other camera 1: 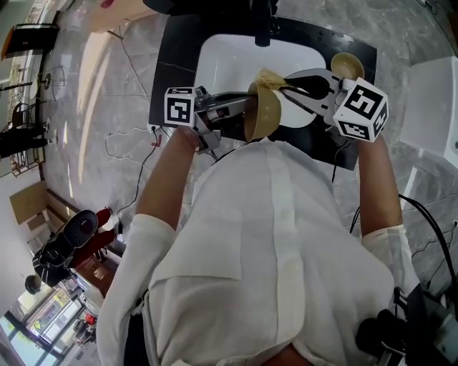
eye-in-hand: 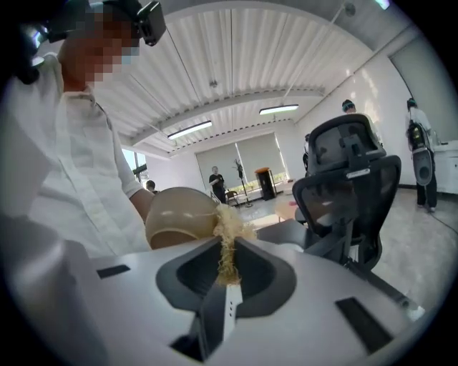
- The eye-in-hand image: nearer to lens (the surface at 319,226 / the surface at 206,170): The surface at 319,226.
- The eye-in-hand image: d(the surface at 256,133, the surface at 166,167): 373 cm.
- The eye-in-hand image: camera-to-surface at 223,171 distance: 400 cm.
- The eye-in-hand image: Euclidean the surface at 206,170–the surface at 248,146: 184 cm.
